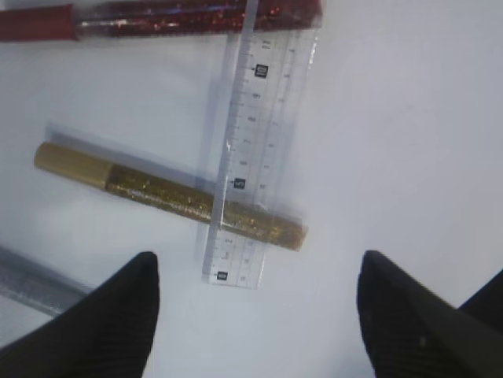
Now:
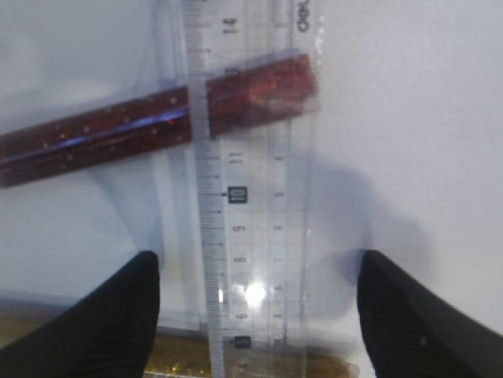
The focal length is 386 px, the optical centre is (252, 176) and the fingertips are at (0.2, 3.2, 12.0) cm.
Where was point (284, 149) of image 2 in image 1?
[296, 46]
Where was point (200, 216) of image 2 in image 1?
[232, 83]
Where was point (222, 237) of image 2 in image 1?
[244, 99]
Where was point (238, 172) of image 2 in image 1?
[265, 55]
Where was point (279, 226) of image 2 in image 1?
[282, 99]
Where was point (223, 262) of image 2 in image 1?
[241, 118]
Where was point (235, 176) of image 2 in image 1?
[262, 57]
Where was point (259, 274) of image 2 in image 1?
[261, 133]
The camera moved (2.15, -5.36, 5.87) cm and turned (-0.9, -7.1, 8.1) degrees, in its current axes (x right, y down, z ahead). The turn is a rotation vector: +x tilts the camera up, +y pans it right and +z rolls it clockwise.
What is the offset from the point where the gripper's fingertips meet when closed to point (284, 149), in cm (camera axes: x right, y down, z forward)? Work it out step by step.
Match in image 1: (296, 46)
Lens distortion: small
Without the rotation = (296, 46) rotated by (0.9, 7.1, -8.1) degrees = (326, 28)
Disparity in y = 28 - 149 = -121 px
Pixels from centre = 28 - 176 = -148 px
Depth = (focal length · move down - pixels from centre · move ahead) / disparity = (386 · (-5.36) - (-148) · 5.87) / (-121) = (-2068.96 - (-868.76)) / (-121) = -1200.2 / (-121) = 9.9 cm
Right of the camera = (x - centre x) · depth / focal length = (284 - 252) · 9.9 / 386 = 0.8 cm
Down from the camera = (y - centre y) · depth / focal length = (149 - 176) · 9.9 / 386 = -0.7 cm
Offset = (right, down, depth) - fingertips = (0.8, -0.7, 9.9) - (0.2, 3.2, 12.0) = (0.6, -3.9, -2.1) cm
Would the fingertips close on that exact spot? no
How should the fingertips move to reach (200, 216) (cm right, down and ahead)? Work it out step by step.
Match in image 1: (232, 83)
Lens distortion: small
Without the rotation = (232, 83) rotated by (0.9, 7.1, -8.1) degrees = (266, 77)
Disparity in y = 77 - 216 = -139 px
Pixels from centre = 77 - 176 = -99 px
Depth = (focal length · move down - pixels from centre · move ahead) / disparity = (386 · (-5.36) - (-99) · 5.87) / (-139) = (-2068.96 - (-581.13)) / (-139) = -1487.83 / (-139) = 10.7 cm
Right of the camera = (x - centre x) · depth / focal length = (200 - 252) · 10.7 / 386 = -1.4 cm
Down from the camera = (y - centre y) · depth / focal length = (216 - 176) · 10.7 / 386 = 1.1 cm
Offset = (right, down, depth) - fingertips = (-1.4, 1.1, 10.7) - (0.2, 3.2, 12.0) = (-1.6, -2.1, -1.3) cm
Would the fingertips close on that exact spot? no
